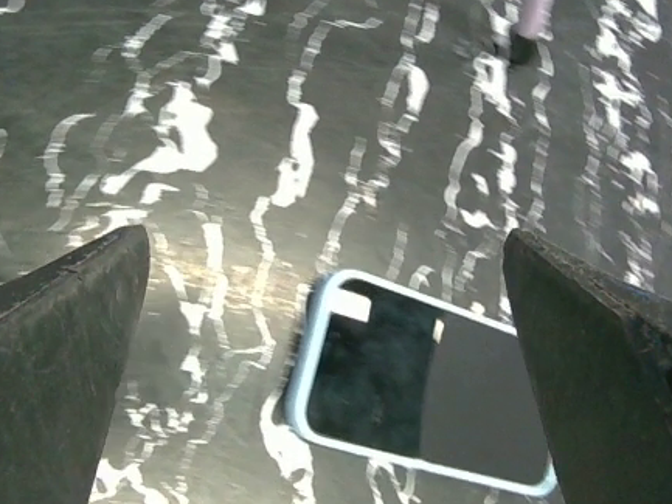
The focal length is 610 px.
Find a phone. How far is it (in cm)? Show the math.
Pixel: (404, 379)
Edges: (413, 469), (454, 306)
Span in the image = √((454 - 413)² + (469 - 306)²) = 168 px
Real span ≈ 7.6 cm
Distance = focal length · real span / span in the image = 610 · 7.6 / 168 = 27.6 cm
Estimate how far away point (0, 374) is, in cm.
8.4
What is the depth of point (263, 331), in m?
0.263
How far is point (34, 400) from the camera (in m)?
0.093
